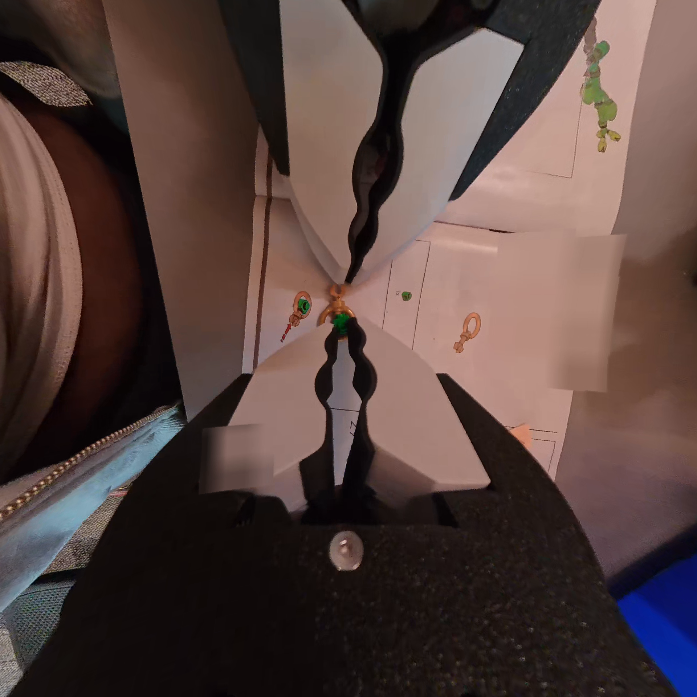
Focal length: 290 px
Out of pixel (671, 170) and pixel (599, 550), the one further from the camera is pixel (599, 550).
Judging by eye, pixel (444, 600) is 0.044 m from the camera.
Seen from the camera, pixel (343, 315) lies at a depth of 0.145 m.
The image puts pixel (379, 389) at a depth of 0.089 m.
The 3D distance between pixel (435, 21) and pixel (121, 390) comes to 0.239 m.
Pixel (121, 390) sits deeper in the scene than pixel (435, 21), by 0.109 m.
